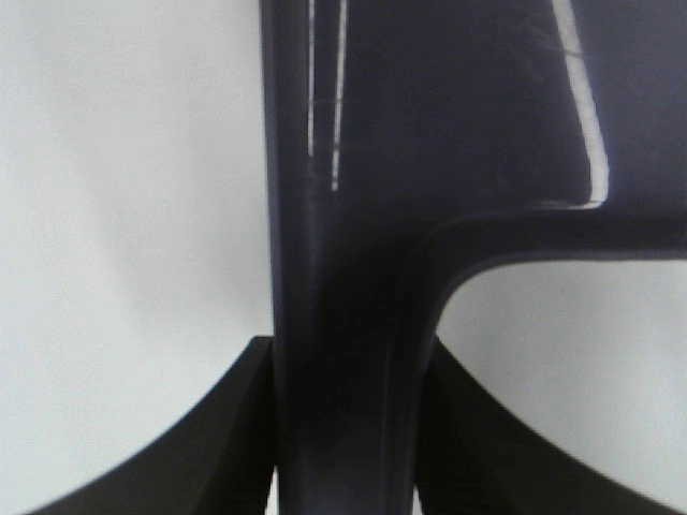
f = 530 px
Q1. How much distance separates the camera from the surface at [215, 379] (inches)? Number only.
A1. 6.9

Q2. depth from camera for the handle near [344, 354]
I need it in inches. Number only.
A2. 4.9

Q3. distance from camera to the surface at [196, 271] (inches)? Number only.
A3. 6.5

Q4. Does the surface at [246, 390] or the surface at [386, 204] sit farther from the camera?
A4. surface at [386, 204]

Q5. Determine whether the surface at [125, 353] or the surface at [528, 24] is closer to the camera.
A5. surface at [528, 24]

